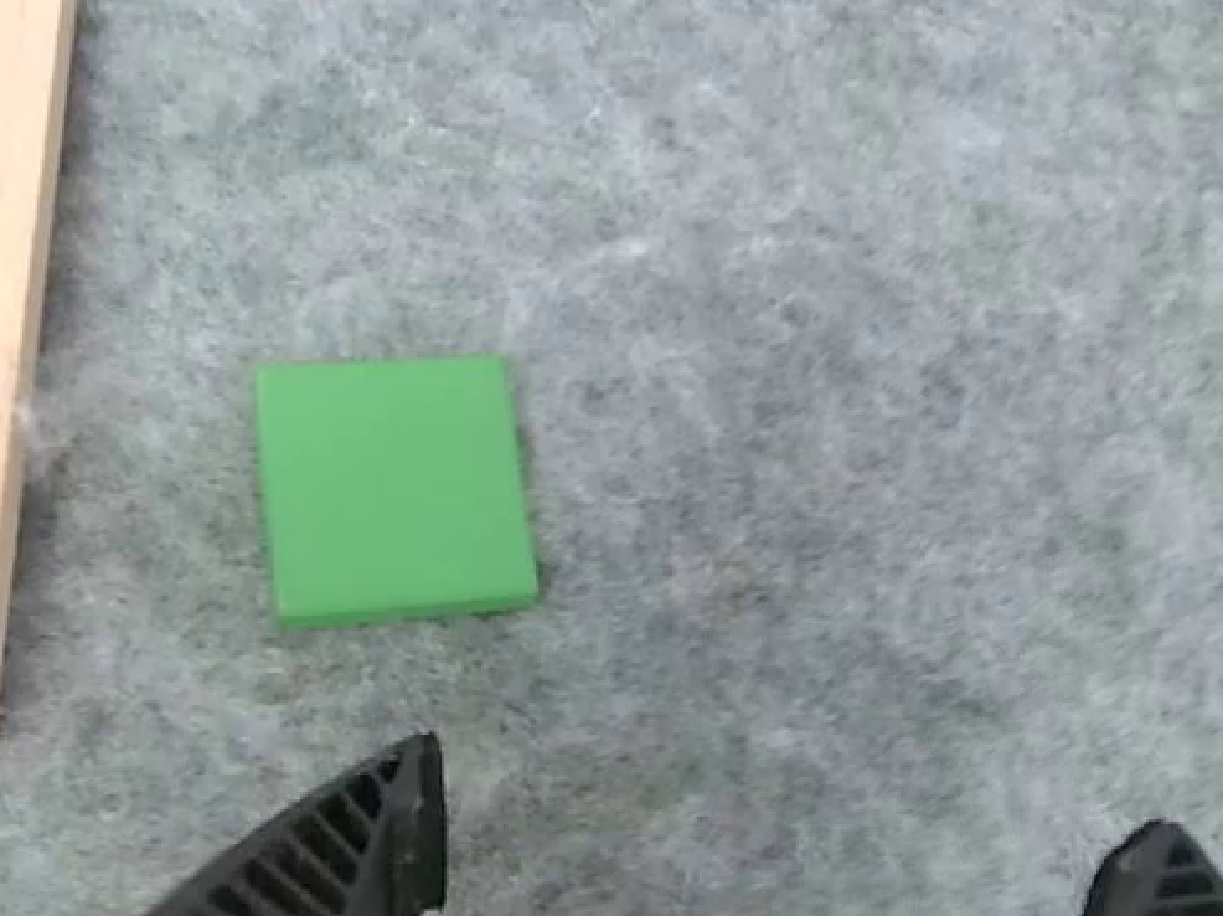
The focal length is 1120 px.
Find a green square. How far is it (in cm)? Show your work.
Location: (398, 485)
Edge pixels: (261, 498), (525, 476)
Size in pixels = sqrt((525 - 261)**2 + (498 - 476)**2) = 265 px
Real size ~ 3.7 cm
Distance from the camera = focal length * real size / size in pixels = 1120 * 3.7 / 265 = 15.6 cm
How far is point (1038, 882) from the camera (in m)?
0.169
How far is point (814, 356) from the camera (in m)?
0.182
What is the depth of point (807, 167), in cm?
19.0
